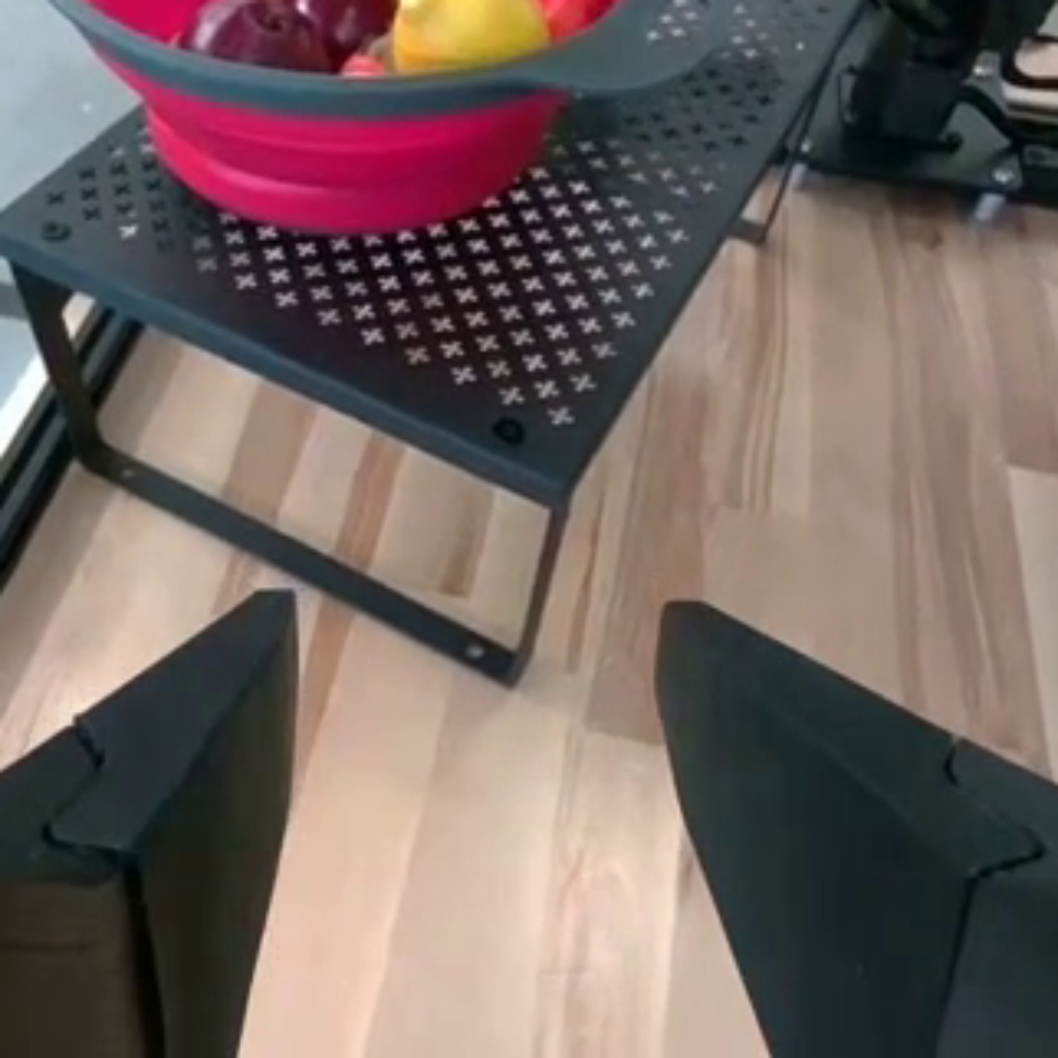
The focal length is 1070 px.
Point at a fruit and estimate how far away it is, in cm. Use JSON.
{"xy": [468, 24], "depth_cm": 28.8}
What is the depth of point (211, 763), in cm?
7.2
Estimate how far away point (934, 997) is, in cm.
6.2
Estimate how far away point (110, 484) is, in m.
0.468
